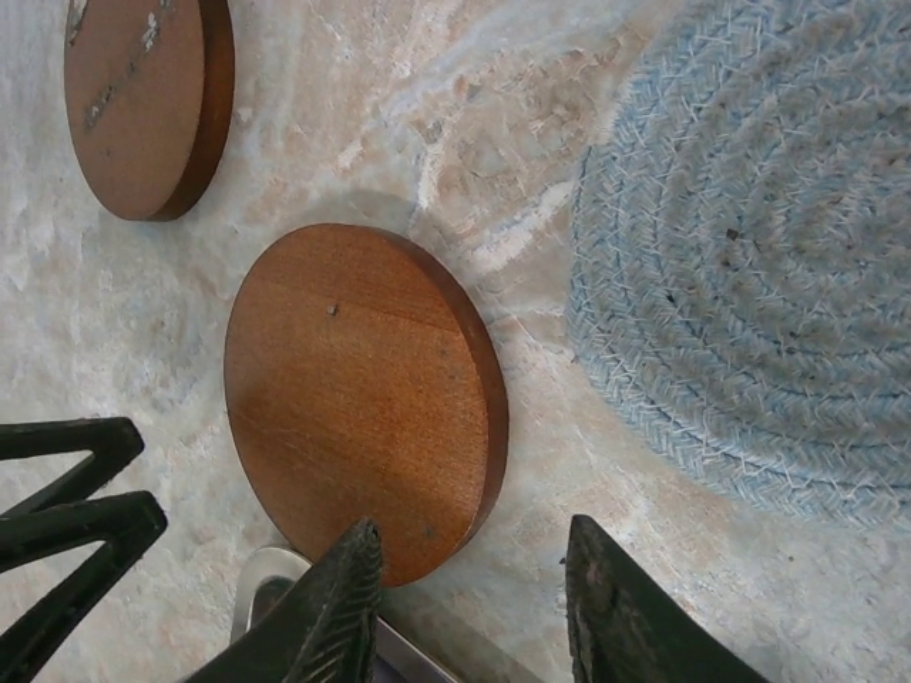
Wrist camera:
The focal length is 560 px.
<question>Which side of the grey woven coaster near (742, 295) would you tap to send it away from the middle of the picture, left or right? Format: JSON</question>
<answer>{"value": "left"}</answer>
<question>If a grasp were aimed at the exact centre of this view, on which side of the gripper would the grey woven coaster near (742, 295) be, left or right? Format: JSON</question>
<answer>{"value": "right"}</answer>
